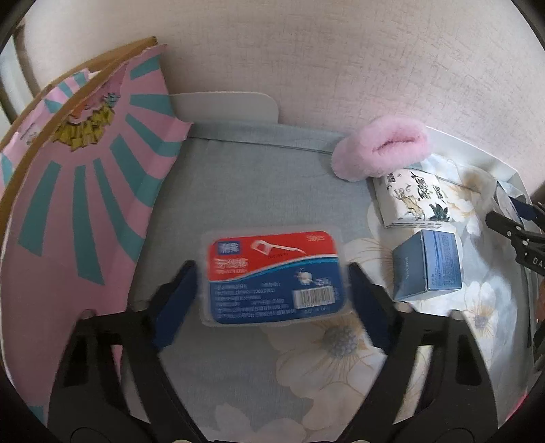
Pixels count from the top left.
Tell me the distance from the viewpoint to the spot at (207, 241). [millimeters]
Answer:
111 millimeters
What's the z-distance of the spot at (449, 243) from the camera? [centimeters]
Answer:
10.4 centimeters
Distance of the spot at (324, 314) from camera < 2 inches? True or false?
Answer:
False
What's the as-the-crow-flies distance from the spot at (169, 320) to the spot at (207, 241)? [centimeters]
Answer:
4.8 centimeters
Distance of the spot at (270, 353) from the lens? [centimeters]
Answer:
11.8 centimeters
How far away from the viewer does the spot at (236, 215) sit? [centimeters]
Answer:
16.6 centimeters
